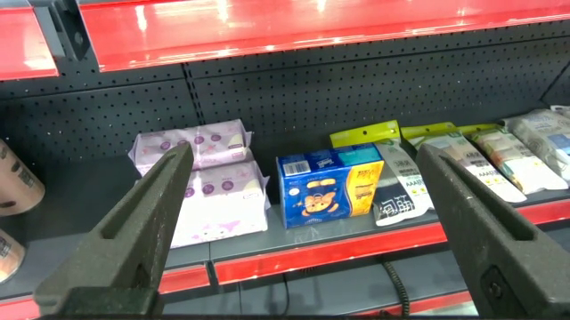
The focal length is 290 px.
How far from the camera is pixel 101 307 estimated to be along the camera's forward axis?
0.207ft

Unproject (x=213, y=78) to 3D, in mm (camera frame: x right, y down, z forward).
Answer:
(-150, -177, 603)

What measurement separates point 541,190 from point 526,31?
0.362 meters

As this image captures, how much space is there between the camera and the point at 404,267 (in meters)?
0.901

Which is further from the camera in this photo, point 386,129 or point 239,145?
point 386,129

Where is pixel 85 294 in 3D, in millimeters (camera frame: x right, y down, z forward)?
(-46, 30, 66)

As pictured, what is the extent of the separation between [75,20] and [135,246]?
203 mm

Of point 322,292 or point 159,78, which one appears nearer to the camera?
point 159,78

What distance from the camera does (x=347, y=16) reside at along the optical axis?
203 mm

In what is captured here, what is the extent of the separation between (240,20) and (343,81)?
500 millimetres

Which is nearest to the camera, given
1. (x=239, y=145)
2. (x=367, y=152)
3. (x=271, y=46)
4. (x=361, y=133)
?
(x=271, y=46)

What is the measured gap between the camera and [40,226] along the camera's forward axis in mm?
545

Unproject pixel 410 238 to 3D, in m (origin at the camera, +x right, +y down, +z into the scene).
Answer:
(0.232, 0.139, 0.545)

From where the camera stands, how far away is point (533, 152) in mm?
635

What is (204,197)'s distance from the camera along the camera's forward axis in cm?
47.2

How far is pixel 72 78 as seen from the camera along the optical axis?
553 millimetres

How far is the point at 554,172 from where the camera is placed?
59.9 cm

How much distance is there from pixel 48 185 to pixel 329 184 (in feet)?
1.971

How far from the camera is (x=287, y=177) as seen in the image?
0.434m

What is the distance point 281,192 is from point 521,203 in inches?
18.32

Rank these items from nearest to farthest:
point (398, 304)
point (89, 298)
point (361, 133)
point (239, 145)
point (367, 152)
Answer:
point (89, 298) → point (367, 152) → point (239, 145) → point (361, 133) → point (398, 304)

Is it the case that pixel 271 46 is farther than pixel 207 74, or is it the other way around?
pixel 207 74

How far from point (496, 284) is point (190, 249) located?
0.499m
